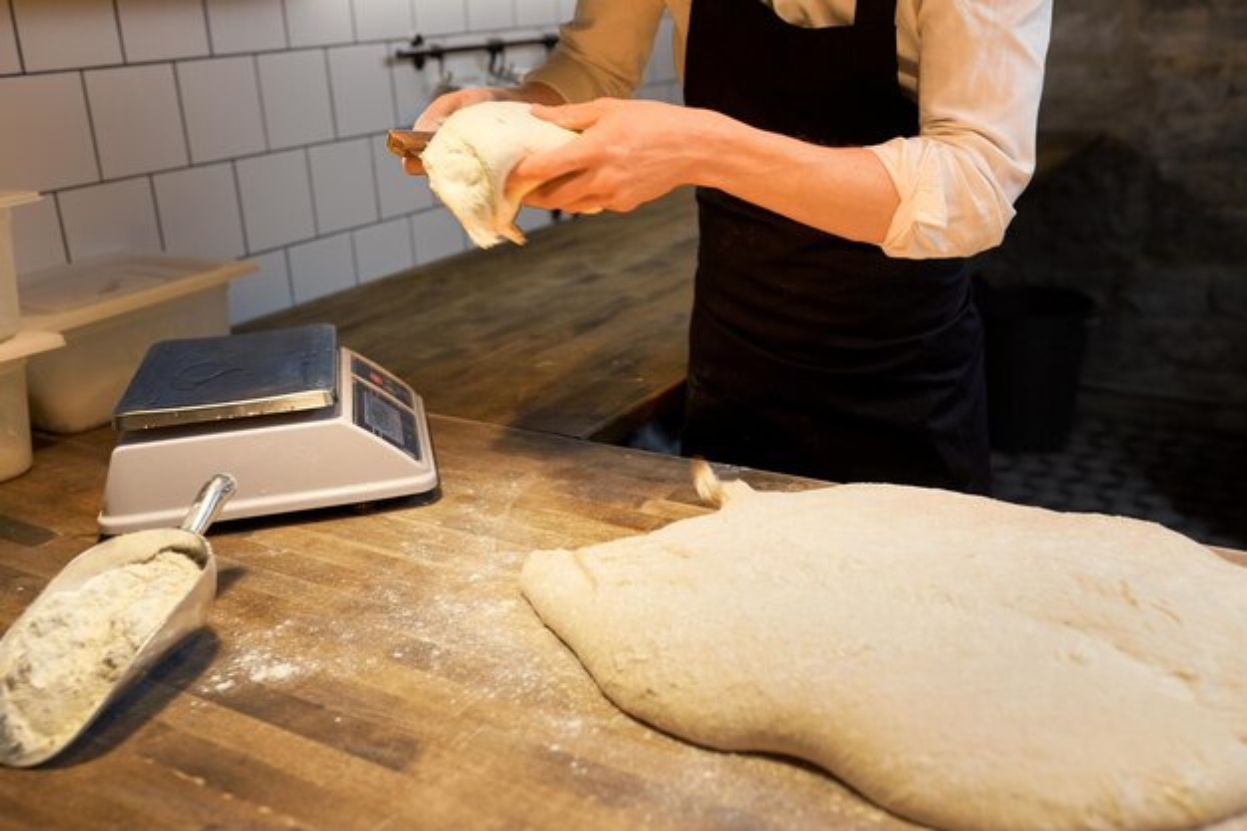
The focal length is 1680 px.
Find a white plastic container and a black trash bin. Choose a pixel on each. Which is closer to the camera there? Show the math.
White plastic container: at (114, 325), depth ≈ 201.6 cm
Black trash bin: at (1032, 363), depth ≈ 347.5 cm
Comparison: 201.6 < 347.5
Closer: white plastic container
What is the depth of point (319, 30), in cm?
253.3
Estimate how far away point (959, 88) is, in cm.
165.9
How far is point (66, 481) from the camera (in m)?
1.854
